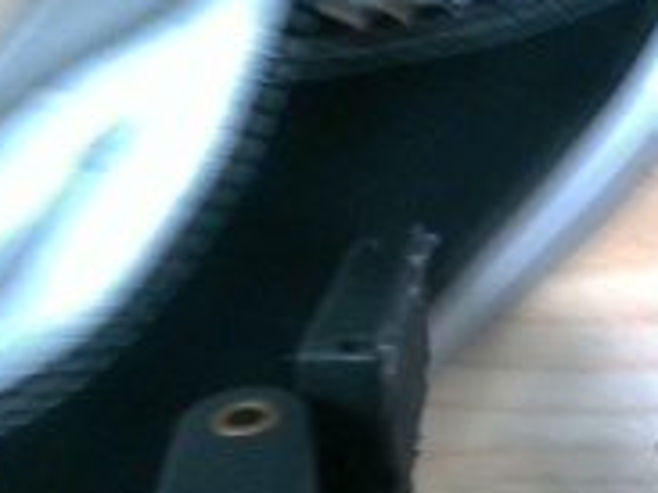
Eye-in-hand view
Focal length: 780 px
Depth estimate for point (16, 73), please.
11.6 cm.
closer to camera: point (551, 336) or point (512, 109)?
Point (512, 109).
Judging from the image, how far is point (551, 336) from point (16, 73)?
10.2 cm.
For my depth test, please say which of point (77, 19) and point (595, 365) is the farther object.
Point (595, 365).
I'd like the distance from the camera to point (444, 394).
14.9 cm.
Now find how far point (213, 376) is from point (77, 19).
5.3 cm.
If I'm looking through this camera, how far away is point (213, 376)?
10.0 cm.
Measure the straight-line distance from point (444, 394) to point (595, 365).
3.0 cm.
